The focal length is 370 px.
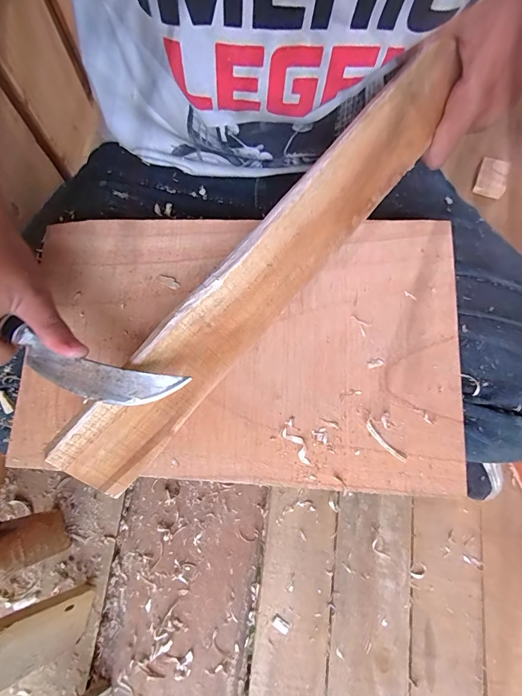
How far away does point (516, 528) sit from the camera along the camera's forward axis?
461mm

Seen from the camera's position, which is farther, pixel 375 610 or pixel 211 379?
pixel 375 610

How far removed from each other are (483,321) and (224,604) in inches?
16.22

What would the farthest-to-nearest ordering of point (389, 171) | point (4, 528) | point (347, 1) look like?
point (4, 528)
point (389, 171)
point (347, 1)

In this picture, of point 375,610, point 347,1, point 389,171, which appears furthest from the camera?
point 375,610

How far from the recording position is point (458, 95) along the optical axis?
0.29 metres

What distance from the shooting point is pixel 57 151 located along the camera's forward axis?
533mm

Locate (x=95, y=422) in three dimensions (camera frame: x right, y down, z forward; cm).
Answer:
(-10.4, 4.7, 22.8)

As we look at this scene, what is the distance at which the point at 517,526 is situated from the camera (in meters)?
0.46

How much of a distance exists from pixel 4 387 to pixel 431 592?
507mm

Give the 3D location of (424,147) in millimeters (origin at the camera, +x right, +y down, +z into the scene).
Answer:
(125, -153, 301)

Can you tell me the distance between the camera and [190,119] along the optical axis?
0.32 metres

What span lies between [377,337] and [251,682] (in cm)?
41.9

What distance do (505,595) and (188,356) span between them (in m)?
0.48

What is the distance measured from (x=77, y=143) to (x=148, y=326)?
1.495 ft

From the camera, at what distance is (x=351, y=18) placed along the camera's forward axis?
0.767ft

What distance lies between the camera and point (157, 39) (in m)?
0.24

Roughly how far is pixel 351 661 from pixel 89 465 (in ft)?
1.31

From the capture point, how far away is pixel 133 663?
405mm

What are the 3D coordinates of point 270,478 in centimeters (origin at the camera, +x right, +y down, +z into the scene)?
(0.6, 9.2, 25.9)

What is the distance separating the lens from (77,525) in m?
0.44

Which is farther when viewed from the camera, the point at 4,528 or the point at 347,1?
the point at 4,528

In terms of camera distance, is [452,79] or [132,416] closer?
[132,416]
